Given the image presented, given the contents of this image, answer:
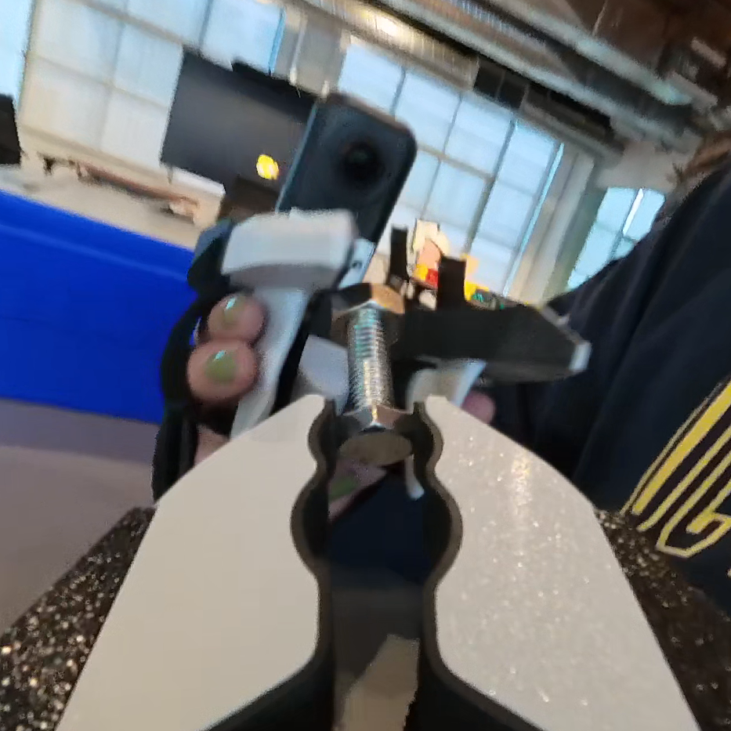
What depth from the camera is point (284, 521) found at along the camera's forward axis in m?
0.09

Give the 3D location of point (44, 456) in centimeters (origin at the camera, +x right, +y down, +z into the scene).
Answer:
(-17.4, 5.3, 34.0)

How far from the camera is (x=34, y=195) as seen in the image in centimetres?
202.2

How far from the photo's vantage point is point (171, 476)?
0.23 meters

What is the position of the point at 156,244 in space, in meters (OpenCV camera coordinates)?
(-0.188, -0.101, 0.591)

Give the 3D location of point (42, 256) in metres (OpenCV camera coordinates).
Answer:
(-0.183, -0.057, 0.373)

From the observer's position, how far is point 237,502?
0.09m

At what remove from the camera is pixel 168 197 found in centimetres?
390.0

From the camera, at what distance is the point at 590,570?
81 mm

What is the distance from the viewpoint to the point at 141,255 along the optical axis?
1.926ft

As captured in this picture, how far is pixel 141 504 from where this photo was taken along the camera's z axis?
32.3 centimetres

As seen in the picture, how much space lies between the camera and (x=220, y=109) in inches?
207.74
